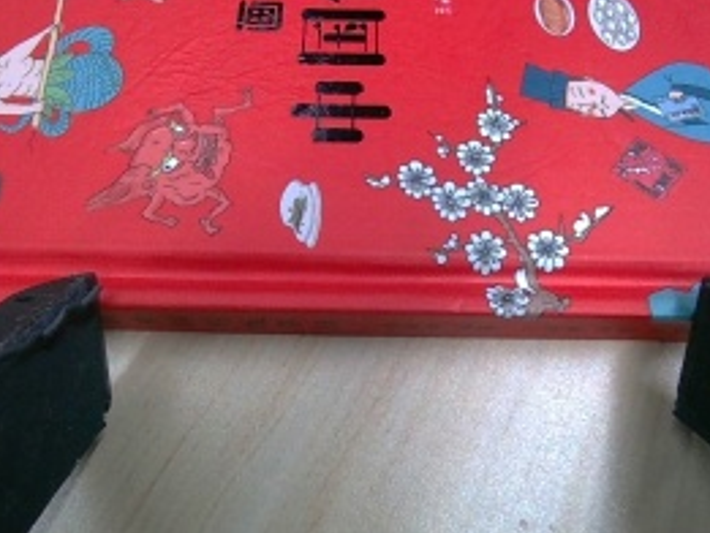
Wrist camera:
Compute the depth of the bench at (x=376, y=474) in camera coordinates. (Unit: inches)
About 3.6 in.
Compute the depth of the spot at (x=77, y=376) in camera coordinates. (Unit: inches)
About 3.0 in.
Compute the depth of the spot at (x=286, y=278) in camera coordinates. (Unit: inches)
About 3.5 in.
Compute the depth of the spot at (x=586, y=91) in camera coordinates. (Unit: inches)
About 4.1 in.
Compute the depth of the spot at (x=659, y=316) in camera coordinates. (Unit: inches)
About 3.5 in.
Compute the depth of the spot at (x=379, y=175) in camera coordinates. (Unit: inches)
About 3.7 in.
